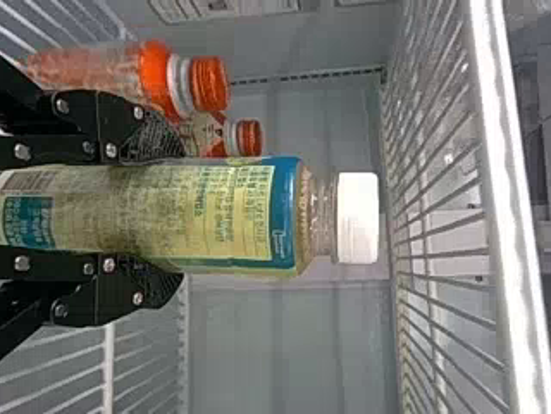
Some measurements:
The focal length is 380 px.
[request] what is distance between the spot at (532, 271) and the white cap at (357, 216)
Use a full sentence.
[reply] The distance separating the spot at (532, 271) and the white cap at (357, 216) is roughly 0.070 metres.
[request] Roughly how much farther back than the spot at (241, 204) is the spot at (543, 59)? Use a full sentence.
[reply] Subtracting the depth of the spot at (241, 204) from that of the spot at (543, 59) gives 0.289 metres.
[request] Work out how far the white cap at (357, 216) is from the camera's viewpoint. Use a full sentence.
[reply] By my estimate, the white cap at (357, 216) is 0.151 metres from the camera.
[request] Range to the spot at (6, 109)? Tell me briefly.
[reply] The depth of the spot at (6, 109) is 0.113 metres.
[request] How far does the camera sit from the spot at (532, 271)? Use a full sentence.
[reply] Looking through the camera, the spot at (532, 271) is about 0.136 metres away.
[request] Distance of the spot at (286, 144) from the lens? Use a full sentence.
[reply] The camera's distance to the spot at (286, 144) comes out to 0.528 metres.
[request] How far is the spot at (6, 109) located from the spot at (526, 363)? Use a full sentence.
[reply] A string stretched from the spot at (6, 109) to the spot at (526, 363) would measure 0.193 metres.
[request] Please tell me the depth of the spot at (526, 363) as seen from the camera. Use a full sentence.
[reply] The estimated depth of the spot at (526, 363) from the camera is 0.132 metres.
